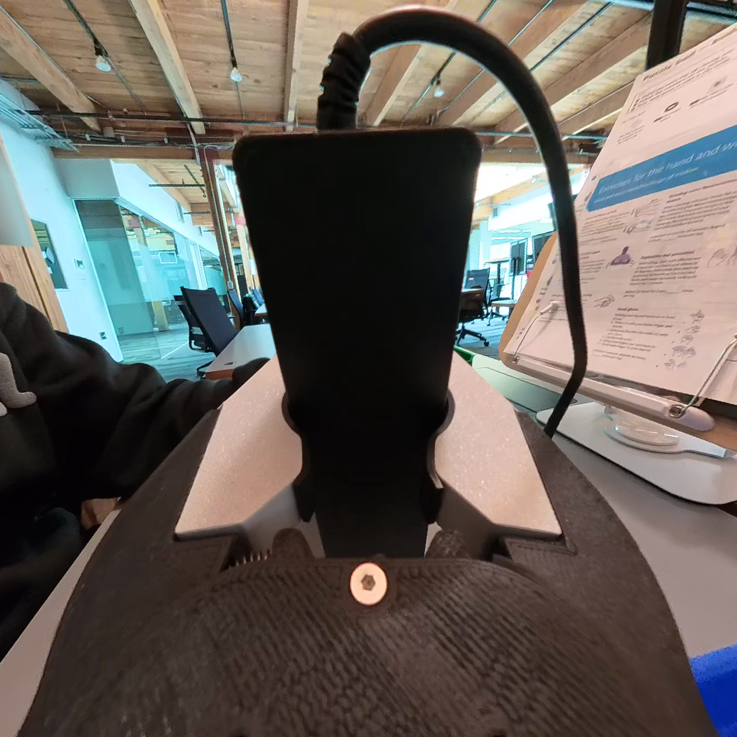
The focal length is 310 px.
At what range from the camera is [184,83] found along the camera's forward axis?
335.9 cm

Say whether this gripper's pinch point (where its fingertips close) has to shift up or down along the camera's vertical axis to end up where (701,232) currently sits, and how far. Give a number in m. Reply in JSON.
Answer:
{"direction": "up", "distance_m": 0.117}

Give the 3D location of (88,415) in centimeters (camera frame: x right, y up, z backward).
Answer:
(-32.5, -5.5, -35.9)

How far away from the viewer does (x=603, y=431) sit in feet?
1.407

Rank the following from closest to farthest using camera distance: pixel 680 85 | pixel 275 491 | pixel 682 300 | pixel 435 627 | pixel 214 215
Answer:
pixel 435 627, pixel 275 491, pixel 682 300, pixel 680 85, pixel 214 215

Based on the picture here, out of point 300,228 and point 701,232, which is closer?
point 300,228

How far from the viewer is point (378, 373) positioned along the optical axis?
8.2cm

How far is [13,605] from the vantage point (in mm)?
249

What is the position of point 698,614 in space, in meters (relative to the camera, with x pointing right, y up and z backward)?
(0.218, -0.162, -0.204)

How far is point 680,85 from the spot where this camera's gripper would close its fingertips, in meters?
0.558

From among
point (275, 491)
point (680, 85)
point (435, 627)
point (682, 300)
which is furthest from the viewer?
point (680, 85)

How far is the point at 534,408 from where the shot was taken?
52.2 cm

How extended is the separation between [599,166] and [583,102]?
6.403 metres

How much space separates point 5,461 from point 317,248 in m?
0.410

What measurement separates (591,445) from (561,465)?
0.408 metres

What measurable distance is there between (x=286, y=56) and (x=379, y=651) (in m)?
4.974

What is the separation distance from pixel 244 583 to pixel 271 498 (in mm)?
18

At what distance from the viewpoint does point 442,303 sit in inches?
2.86

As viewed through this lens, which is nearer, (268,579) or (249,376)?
(268,579)

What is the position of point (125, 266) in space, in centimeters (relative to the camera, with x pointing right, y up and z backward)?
(-372.3, 155.4, -473.4)

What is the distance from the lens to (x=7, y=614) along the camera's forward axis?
0.800ft

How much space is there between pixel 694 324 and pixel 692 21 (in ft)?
18.725

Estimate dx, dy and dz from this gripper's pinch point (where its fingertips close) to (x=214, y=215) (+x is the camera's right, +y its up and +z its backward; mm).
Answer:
(-2382, 2350, -4627)

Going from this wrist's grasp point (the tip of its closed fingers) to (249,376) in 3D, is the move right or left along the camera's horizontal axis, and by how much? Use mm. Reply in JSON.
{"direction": "left", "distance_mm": 145}

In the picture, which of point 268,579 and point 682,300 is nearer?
point 268,579

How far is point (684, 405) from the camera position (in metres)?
0.254

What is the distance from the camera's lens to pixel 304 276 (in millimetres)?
69
